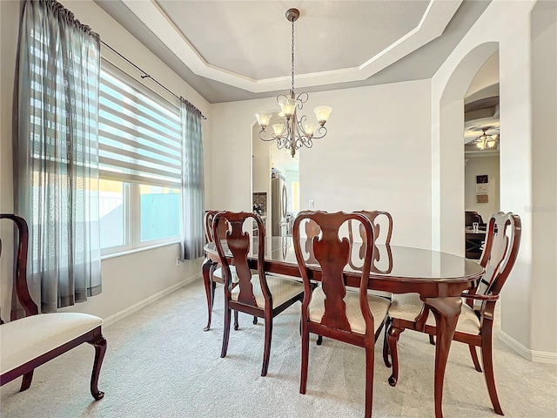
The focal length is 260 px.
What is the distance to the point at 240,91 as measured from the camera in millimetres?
3936

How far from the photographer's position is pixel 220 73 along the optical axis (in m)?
3.39

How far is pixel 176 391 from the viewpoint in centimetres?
153

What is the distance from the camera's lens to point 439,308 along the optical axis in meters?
1.31

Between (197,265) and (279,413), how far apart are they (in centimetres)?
289

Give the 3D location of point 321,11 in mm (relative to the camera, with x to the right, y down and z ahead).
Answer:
(395, -1810, 2355)

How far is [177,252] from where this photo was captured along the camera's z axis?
3.45 metres

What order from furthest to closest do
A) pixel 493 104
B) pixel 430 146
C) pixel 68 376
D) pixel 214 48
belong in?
pixel 493 104, pixel 430 146, pixel 214 48, pixel 68 376

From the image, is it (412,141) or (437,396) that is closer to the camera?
(437,396)

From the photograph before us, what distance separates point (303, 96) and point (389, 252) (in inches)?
116

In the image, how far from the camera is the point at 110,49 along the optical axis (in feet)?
7.85

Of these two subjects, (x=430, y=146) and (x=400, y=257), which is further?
(x=430, y=146)

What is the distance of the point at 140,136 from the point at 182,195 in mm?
906

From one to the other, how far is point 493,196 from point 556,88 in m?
6.32

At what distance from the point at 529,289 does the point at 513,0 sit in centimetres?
221

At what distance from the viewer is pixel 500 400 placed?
149 cm

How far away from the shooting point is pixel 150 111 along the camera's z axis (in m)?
3.00

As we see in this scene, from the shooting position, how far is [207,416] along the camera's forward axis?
1349 mm

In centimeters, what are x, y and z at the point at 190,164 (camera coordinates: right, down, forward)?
(-122, -62, 354)

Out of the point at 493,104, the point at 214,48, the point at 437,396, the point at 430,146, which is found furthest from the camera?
the point at 493,104

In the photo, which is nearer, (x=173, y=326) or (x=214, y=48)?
(x=173, y=326)

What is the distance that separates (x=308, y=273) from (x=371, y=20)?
2.47 meters

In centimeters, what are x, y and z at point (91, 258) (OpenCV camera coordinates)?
(-150, 40, 207)
